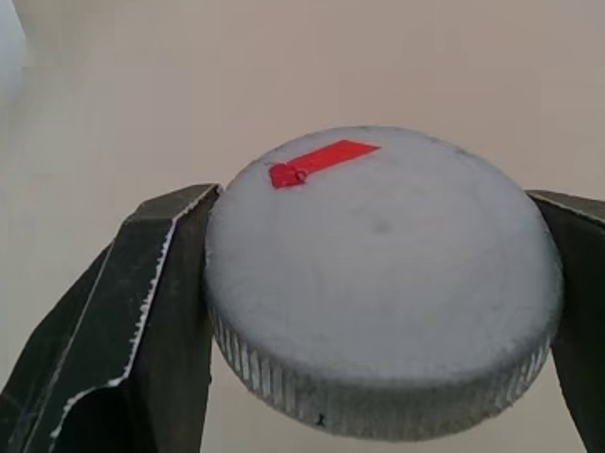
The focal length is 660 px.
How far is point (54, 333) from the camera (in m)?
0.065
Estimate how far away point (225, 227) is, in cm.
8.8
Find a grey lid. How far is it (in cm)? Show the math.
Pixel: (385, 287)
Opposite edges: (207, 283), (560, 283)
Size in the image = 560 - 207 = 353 px
Physical size ≈ 4.4 cm
Depth = focal length × physical size / size in the image = 660 × 4.4 / 353 = 8.2 cm
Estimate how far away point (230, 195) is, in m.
0.094
